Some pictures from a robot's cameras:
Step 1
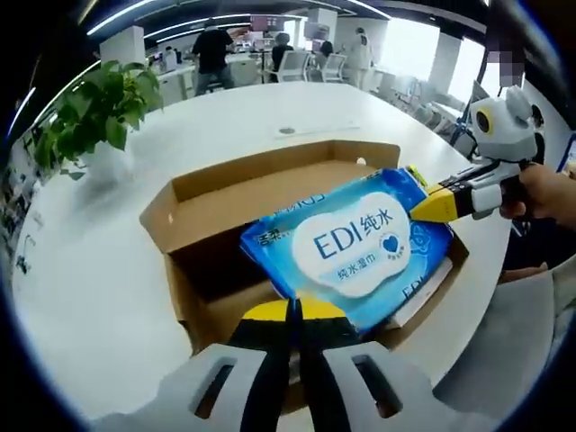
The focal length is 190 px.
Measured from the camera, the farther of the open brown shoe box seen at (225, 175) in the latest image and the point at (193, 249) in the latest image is the open brown shoe box seen at (225, 175) in the latest image.
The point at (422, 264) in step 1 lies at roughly 13.5 centimeters from the camera.
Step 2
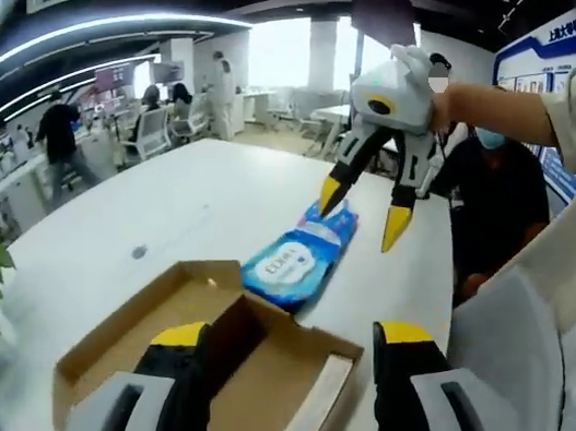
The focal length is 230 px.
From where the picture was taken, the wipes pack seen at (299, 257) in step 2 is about 38.6 centimeters away.
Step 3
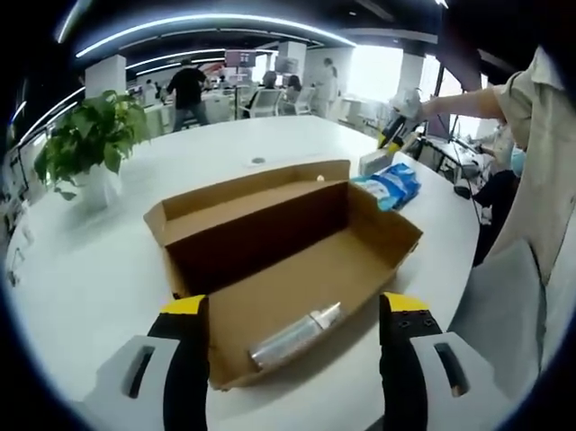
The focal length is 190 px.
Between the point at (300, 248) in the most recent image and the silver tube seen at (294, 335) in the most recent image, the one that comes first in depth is the silver tube seen at (294, 335) in the most recent image.
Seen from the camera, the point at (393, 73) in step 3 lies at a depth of 333.1 centimeters.
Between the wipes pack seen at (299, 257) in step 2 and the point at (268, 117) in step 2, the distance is 468.1 centimeters.
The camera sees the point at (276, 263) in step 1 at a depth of 12.9 centimeters.
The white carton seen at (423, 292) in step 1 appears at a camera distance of 15.2 centimeters.
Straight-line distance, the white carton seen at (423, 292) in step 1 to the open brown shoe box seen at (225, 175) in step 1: 31.0 centimeters.
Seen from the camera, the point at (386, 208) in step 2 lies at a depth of 59.8 centimeters.
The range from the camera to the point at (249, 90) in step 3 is 284.3 centimeters.
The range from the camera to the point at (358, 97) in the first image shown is 77.6 centimeters.
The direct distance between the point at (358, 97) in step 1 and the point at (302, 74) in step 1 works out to 198.1 centimeters.
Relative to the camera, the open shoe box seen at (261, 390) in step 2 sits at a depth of 22.4 centimeters.
